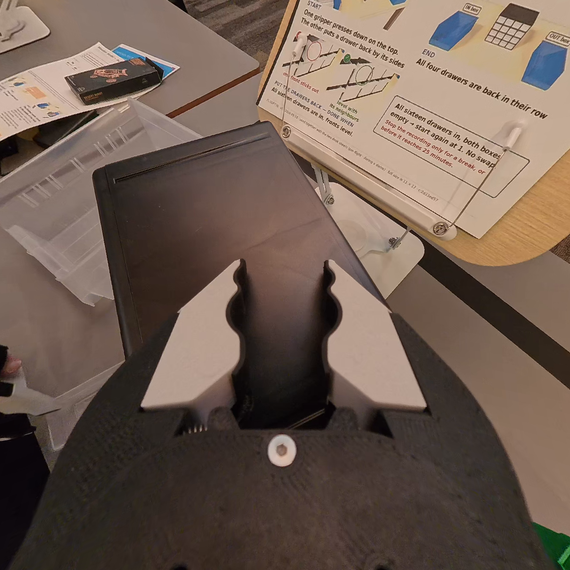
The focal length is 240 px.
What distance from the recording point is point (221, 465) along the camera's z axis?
4.7 centimetres

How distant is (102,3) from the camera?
0.750 metres

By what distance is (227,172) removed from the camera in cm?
19.6

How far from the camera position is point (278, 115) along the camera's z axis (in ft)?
0.918

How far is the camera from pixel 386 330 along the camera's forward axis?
0.277ft

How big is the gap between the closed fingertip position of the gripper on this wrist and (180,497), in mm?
123

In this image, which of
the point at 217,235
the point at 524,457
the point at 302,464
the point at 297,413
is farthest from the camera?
the point at 524,457

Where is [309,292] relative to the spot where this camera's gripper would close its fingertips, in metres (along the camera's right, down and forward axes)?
(0.015, 0.020, 0.001)

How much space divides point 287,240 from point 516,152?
7.99 inches

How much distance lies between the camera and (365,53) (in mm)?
230

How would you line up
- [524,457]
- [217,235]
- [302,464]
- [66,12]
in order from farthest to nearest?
[66,12] > [524,457] > [217,235] > [302,464]

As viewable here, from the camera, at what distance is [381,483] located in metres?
0.045

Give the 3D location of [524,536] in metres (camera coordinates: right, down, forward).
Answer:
(0.042, 0.044, 0.042)

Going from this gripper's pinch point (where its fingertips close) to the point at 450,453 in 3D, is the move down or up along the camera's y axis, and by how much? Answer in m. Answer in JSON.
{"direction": "down", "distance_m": 0.052}

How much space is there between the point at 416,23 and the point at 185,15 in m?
0.870

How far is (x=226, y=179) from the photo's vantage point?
19.3cm

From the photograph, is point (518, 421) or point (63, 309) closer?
point (518, 421)

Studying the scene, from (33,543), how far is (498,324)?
0.483 meters

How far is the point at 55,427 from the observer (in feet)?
1.031

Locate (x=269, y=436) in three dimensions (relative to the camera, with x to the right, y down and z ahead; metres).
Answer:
(-0.003, 0.033, 0.052)

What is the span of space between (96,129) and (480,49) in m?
0.521

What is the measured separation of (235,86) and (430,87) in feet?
1.811

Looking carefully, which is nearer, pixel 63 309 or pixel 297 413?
pixel 297 413

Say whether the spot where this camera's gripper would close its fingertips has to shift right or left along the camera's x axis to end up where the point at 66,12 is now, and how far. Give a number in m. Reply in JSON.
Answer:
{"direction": "left", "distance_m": 0.670}

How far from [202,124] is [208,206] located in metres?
0.484

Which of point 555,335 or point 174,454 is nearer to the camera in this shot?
point 174,454

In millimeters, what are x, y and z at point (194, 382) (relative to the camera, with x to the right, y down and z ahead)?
(-25, 27, 67)
